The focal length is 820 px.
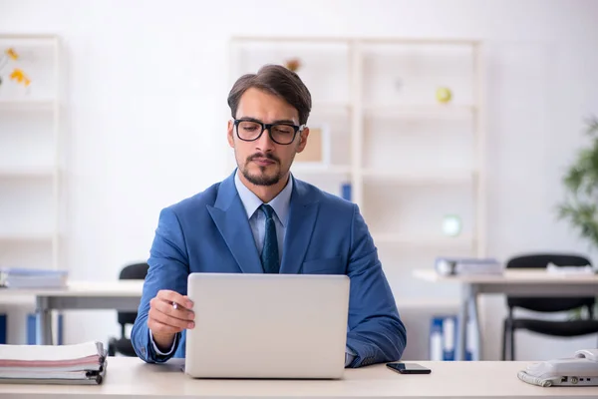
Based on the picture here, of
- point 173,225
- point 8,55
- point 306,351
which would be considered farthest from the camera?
point 8,55

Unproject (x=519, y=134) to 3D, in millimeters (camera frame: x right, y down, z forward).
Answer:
(1611, -476, 5988)

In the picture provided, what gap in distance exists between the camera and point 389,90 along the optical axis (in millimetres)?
5918

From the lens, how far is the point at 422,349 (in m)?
6.01

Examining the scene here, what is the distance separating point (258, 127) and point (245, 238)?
0.30 meters

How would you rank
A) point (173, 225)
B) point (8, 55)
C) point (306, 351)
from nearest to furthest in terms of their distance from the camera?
point (306, 351)
point (173, 225)
point (8, 55)

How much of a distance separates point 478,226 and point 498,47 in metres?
1.35

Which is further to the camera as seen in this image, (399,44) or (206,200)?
(399,44)

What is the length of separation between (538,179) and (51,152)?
349cm

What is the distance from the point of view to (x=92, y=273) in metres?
5.70

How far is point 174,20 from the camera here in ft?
18.9

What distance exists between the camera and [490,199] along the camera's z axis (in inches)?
235

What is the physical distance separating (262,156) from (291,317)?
1.99 feet

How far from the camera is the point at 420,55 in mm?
5934

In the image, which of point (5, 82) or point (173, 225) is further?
point (5, 82)

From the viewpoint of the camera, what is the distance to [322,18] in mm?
5848

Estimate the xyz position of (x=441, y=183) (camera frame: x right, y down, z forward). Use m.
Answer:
(1.03, -0.12, 5.95)

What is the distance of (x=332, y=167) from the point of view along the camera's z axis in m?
5.57

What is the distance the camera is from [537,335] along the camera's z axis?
609cm

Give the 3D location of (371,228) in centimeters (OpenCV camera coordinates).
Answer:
(52, 21, 590)

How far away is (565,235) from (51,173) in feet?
12.1

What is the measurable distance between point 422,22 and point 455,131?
0.82 m

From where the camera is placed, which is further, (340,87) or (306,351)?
(340,87)
